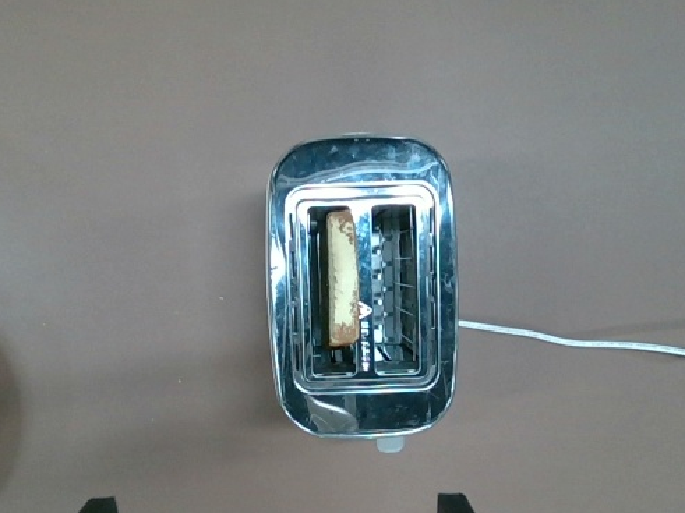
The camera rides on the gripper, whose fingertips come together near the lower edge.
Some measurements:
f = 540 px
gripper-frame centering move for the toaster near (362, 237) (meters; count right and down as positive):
0.052, -0.085
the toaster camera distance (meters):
0.438
